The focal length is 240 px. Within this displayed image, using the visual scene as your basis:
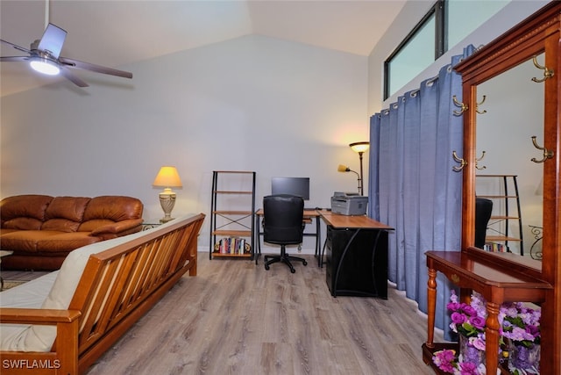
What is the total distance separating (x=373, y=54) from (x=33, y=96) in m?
5.69

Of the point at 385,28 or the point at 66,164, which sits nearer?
the point at 385,28

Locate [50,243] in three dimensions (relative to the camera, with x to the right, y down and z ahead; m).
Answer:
(-2.79, 0.68, 2.88)

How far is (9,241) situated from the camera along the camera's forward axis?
9.50 ft

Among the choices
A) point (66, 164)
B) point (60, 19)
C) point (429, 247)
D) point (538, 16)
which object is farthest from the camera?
point (66, 164)

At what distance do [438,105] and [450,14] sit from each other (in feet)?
2.96

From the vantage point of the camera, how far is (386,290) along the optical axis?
2.46 metres

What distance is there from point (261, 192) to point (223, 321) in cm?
229

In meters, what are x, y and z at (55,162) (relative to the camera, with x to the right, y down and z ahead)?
(-3.84, -0.42, 4.07)

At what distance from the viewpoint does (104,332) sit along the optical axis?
1.46 meters

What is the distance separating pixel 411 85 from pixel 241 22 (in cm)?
266

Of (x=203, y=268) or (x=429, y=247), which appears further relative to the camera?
(x=203, y=268)

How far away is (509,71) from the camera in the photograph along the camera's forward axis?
127 cm

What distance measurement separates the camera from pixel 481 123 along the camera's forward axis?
4.78 ft

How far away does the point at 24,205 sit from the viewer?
3541 mm

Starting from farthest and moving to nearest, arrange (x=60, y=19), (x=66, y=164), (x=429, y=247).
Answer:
(x=66, y=164) > (x=60, y=19) > (x=429, y=247)

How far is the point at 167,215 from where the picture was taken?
371 centimetres

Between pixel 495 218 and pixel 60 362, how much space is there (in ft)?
7.89

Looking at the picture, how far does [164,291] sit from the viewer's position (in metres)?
2.22

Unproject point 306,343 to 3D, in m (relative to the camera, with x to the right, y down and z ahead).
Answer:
(0.19, 1.14, 1.74)

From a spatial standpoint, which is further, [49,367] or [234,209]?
[234,209]

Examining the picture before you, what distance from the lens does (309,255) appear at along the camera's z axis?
3.97 meters

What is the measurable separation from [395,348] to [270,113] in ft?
11.4
